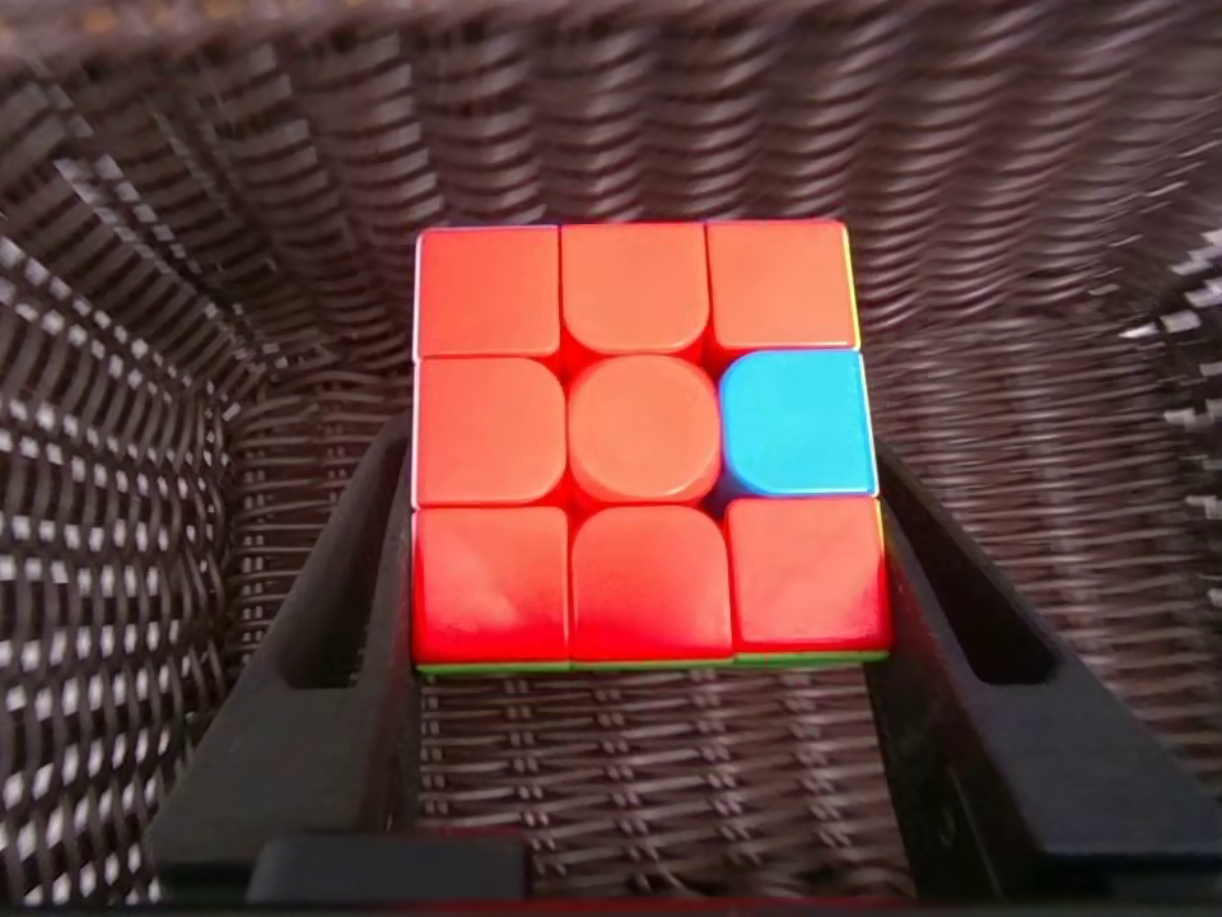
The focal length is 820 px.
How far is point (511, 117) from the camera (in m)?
0.14
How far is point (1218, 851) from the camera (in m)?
0.07
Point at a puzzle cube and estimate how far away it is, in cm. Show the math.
Location: (646, 441)
Edge pixels: (568, 429), (719, 429)
Span in the image = 719 - 568 = 151 px
Actual span: about 2.0 cm
Depth = focal length * actual span / span in the image = 820 * 2.0 / 151 = 10.9 cm
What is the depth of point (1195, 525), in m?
0.19
